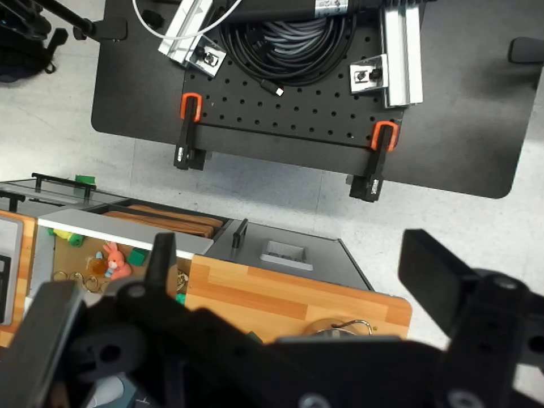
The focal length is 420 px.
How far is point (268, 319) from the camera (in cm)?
75.5
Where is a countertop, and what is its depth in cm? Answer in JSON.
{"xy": [254, 286], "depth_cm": 75.5}
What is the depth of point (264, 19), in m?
0.53
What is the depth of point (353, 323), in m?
0.72
